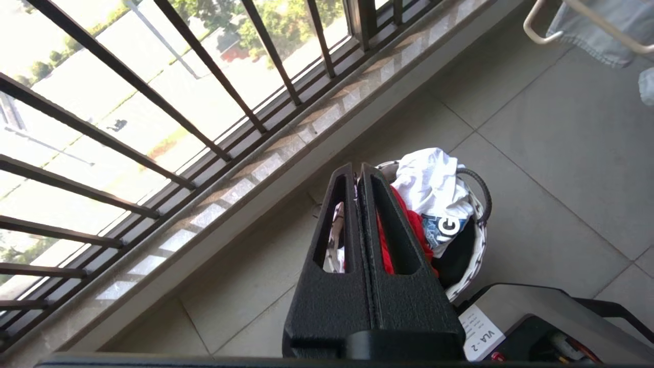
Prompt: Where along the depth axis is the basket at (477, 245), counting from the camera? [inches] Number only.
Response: 29.9

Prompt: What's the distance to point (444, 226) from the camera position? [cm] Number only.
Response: 77.9

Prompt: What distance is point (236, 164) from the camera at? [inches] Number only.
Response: 39.9

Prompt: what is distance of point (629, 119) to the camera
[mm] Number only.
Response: 1102

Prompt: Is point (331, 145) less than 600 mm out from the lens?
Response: No

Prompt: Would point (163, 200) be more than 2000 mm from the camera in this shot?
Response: No

